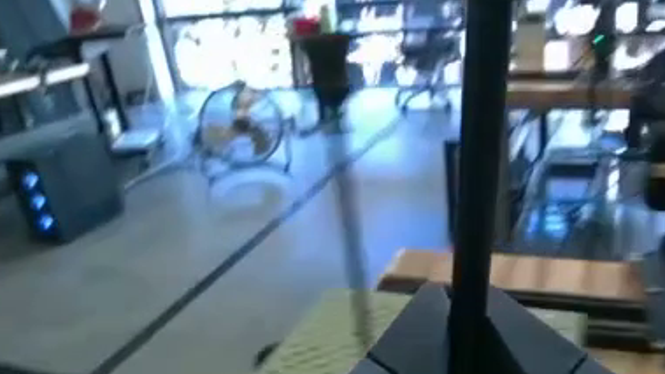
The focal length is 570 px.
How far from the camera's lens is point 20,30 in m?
3.628

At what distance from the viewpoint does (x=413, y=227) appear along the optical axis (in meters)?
2.822

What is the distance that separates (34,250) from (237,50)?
2.550 meters

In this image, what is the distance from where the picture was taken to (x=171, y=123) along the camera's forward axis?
4.767m

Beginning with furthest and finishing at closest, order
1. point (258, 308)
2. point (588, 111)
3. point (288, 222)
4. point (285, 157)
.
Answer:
point (285, 157), point (288, 222), point (258, 308), point (588, 111)

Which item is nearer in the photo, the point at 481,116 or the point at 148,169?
the point at 481,116

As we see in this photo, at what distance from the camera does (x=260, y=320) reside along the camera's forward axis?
226.0 cm

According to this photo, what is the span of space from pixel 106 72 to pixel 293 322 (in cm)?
290.9

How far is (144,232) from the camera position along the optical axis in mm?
3284

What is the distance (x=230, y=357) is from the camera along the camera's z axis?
206.1 centimetres

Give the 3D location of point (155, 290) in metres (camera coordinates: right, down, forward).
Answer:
(-0.778, 0.466, 2.636)

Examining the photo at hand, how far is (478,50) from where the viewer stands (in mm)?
75

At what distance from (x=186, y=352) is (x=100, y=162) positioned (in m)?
1.709

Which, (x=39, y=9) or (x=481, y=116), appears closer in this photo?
(x=481, y=116)

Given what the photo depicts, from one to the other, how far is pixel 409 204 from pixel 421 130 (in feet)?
4.569

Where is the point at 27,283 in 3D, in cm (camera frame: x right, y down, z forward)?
(-143.6, 46.5, 288.4)

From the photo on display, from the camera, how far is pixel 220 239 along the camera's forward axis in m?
3.061

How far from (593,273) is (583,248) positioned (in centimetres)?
163.4

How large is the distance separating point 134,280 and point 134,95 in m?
2.671

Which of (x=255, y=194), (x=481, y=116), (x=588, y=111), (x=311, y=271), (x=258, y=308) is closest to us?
(x=481, y=116)

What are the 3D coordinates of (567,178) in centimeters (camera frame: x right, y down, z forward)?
(122.3, -4.7, 282.9)

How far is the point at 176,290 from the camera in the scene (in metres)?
2.606

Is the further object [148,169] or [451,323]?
[148,169]
